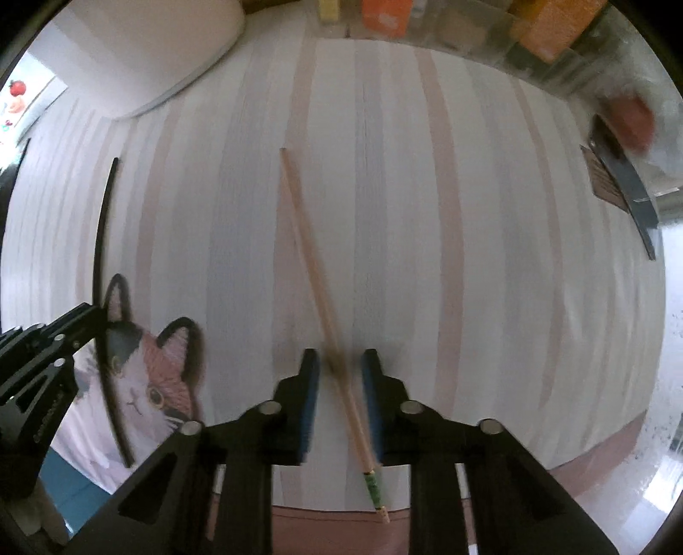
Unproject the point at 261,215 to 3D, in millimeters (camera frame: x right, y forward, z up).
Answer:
(-41, 125, 37)

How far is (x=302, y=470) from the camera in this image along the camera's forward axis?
0.404 ft

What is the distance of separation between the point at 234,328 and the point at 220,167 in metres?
0.09

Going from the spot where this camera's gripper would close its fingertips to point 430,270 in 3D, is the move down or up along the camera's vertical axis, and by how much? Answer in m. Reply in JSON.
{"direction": "up", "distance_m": 0.046}

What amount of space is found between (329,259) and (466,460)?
0.10 m

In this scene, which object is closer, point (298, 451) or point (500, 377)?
point (298, 451)

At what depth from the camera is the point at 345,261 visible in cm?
12.3

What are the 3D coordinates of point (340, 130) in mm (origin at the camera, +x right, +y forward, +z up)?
(-1, 123, 86)

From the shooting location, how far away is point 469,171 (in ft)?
0.39

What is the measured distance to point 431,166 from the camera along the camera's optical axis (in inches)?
4.77

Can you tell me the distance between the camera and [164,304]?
12.7 cm

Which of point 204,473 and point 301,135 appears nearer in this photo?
point 204,473

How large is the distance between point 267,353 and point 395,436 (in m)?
0.08

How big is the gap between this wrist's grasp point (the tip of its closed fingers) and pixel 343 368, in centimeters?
0.7

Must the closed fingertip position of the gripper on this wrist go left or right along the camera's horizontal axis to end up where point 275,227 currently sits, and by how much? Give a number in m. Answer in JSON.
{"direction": "left", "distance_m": 0.034}

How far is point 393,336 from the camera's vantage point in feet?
0.40

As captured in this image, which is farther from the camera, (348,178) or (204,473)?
(348,178)

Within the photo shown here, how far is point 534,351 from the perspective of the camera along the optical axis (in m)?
0.12

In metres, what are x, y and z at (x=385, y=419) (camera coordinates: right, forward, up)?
(0.014, 0.075, -0.041)

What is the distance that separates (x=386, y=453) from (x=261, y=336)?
0.08 metres

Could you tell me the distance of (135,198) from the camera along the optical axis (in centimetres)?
12.8

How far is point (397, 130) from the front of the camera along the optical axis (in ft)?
0.40

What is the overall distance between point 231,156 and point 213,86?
74 millimetres

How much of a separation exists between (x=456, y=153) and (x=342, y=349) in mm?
121

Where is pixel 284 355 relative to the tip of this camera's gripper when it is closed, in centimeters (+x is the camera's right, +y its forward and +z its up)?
(-2.9, -0.5, 0.4)
